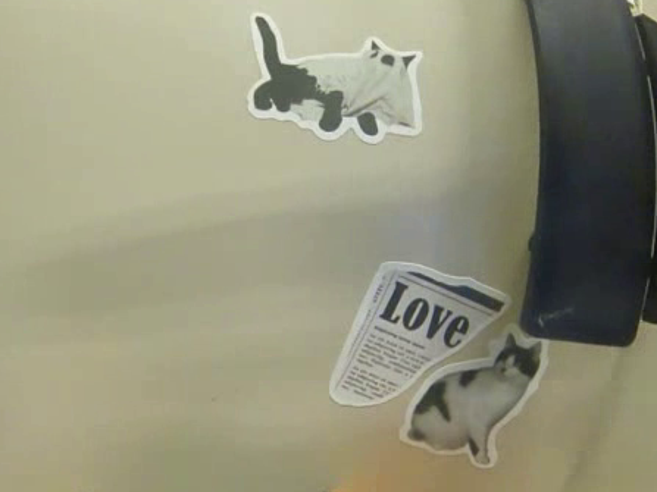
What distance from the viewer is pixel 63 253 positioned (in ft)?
0.48

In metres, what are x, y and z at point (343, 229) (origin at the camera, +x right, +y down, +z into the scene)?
(0.005, -0.006, 0.162)

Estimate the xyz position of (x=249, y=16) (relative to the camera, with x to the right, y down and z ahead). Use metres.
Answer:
(-0.023, -0.096, 0.153)

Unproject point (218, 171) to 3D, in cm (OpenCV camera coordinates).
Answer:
(-3.6, -2.9, 15.4)

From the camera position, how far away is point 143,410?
0.15 meters

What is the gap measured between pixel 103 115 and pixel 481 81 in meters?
0.14

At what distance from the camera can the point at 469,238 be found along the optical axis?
169 millimetres

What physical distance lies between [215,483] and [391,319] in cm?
10.1

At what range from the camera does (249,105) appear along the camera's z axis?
0.507ft

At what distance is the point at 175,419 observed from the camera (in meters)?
0.16

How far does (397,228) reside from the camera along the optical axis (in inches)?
6.48

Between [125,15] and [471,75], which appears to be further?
[471,75]

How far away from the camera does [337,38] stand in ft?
0.52

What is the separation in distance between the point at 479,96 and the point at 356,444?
15.8 centimetres

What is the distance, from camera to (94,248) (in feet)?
0.49

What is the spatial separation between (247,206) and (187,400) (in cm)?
8.3

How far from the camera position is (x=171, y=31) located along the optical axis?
0.15m

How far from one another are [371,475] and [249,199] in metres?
0.13

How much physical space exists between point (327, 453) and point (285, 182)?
11.6 cm
